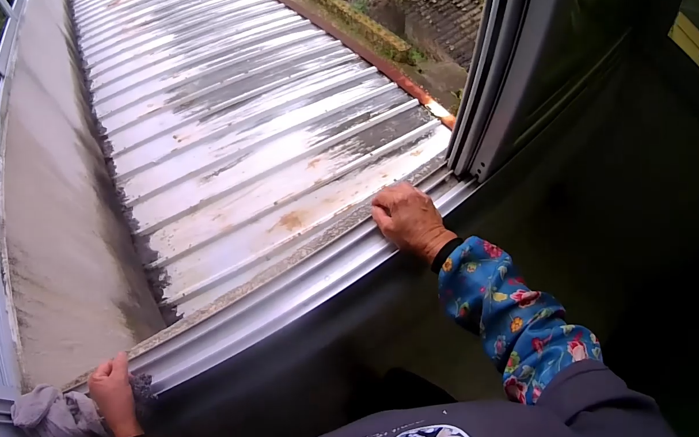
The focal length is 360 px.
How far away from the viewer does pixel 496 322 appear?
1.206 feet

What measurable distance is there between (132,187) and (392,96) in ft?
5.746

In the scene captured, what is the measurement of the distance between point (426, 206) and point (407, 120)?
6.180ft

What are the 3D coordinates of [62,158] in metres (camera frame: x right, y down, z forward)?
(-1.130, -0.221, 1.065)

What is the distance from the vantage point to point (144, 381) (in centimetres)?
39.0

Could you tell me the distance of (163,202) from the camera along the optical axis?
1.736 m

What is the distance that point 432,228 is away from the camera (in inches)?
18.40

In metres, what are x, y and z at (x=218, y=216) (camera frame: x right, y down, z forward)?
(-0.691, -0.007, 1.799)

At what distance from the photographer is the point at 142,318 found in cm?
113.8

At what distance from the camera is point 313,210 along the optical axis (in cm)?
186.3

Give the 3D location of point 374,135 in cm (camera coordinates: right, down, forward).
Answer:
(16.0, -50.8, 217.4)

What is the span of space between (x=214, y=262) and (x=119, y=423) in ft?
4.376

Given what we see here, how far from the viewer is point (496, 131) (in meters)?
0.468

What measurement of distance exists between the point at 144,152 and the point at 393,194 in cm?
191.6

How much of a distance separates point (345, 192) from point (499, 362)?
1.641 m

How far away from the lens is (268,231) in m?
1.769

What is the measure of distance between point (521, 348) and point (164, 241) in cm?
172.2

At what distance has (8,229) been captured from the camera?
0.563 m
